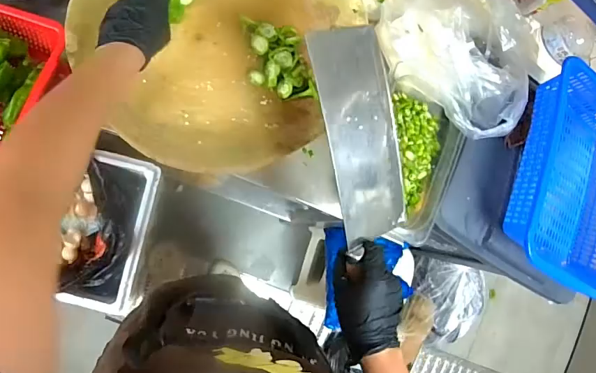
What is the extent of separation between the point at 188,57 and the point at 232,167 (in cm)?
16.6

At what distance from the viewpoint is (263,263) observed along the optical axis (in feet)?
4.917

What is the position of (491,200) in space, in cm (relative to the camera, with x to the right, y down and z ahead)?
(38.4, 1.3, 79.4)

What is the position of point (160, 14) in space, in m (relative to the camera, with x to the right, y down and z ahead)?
(-0.145, -0.199, 0.440)

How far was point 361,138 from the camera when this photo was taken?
44.4 centimetres

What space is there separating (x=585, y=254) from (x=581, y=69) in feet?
1.292

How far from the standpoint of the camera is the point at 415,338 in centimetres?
142.1

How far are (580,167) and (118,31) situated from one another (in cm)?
93.7

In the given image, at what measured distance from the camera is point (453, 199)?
0.748 meters

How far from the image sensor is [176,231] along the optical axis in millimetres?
1386

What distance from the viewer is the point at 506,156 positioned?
30.67 inches

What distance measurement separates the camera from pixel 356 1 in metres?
0.646

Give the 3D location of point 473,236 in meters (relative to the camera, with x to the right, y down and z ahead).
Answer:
(0.338, 0.082, 0.772)

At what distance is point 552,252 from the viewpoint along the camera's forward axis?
0.812m

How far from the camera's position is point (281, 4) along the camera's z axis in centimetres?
60.6
